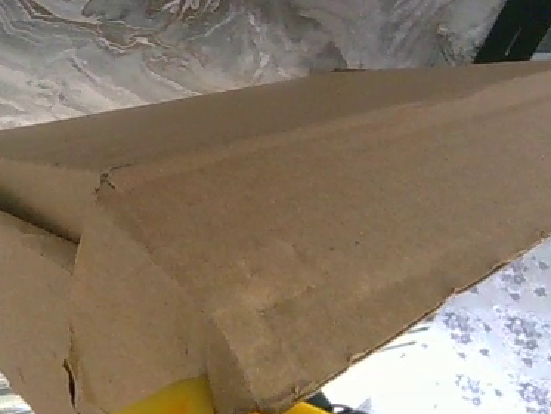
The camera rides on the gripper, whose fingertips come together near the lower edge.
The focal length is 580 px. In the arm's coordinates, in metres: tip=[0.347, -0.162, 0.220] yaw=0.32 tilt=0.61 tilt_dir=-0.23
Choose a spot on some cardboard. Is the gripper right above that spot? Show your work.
Cardboard: at (245, 238)
Going straight down, the gripper lands at: (167, 342)
Gap right in the picture ≈ 0.018 m
Gap up in the picture ≈ 0.013 m
Picture right, in the arm's axes = (cos(yaw), sin(yaw)) = (cos(0.32), sin(0.32)) = (0.949, 0.315)
Picture up, in the arm's axes = (-sin(yaw), cos(yaw)) = (-0.315, 0.949)
Move = gap right * picture right + gap up * picture up = 0.018 * (0.949, 0.315) + 0.013 * (-0.315, 0.949) = (0.013, 0.018) m
Target = tip + move = (0.347, -0.162) + (0.013, 0.018) = (0.360, -0.144) m
Length of the move = sqrt(0.013^2 + 0.018^2) = 0.022 m
Lined up (within 0.02 m)? 0.022 >= 0.02, so no
